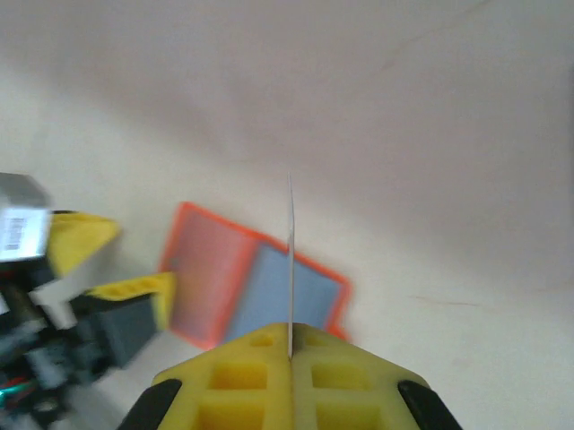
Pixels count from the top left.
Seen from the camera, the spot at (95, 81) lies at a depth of 35.7cm.
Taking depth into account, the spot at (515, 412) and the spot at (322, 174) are 17.8cm apart.
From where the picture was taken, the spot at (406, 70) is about 22.3cm away.
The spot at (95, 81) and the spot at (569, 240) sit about 41.2cm from each other.
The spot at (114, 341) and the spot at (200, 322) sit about 7.3cm from each other.
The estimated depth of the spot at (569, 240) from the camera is 18.3cm.
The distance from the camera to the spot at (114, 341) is 22.6cm.
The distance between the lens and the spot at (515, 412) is 19.1cm.
